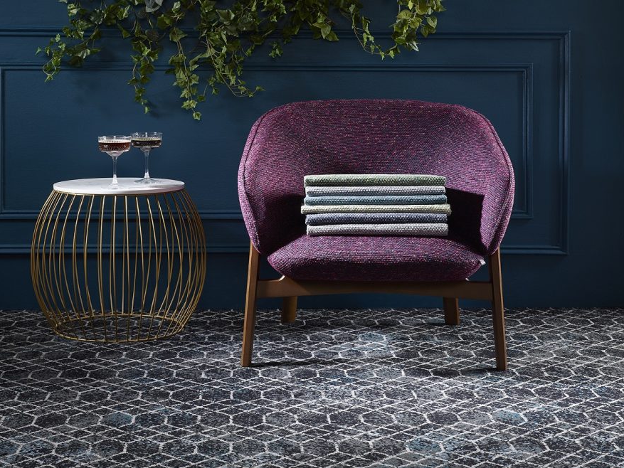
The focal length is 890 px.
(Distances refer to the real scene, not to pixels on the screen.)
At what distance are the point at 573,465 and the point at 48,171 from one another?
2221 mm

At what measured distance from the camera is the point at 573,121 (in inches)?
136

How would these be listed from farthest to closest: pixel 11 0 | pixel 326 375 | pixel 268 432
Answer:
pixel 11 0
pixel 326 375
pixel 268 432

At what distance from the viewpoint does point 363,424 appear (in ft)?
7.25

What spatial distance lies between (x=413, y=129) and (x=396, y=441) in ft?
4.20

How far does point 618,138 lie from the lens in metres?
3.47

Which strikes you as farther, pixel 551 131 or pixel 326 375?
pixel 551 131

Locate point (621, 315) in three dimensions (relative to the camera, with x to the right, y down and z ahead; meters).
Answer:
(1.16, 0.31, 3.41)

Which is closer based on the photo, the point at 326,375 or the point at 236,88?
the point at 326,375

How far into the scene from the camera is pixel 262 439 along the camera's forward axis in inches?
82.8

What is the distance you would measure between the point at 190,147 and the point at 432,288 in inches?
48.6

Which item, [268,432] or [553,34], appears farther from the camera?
[553,34]

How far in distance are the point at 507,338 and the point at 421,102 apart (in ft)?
2.82

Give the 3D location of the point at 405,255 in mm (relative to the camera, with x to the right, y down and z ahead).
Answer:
(265, 61, 2539)

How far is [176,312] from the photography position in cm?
316

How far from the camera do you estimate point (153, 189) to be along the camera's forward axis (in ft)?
9.49

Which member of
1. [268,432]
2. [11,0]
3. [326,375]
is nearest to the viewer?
[268,432]

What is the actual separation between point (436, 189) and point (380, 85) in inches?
29.4

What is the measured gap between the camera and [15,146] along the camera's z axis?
3341mm

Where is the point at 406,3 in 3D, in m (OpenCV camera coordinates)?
(0.35, -0.85, 3.31)

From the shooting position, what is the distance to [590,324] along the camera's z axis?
3265 mm

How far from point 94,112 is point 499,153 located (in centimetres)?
153

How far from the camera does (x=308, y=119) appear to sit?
3.05 metres
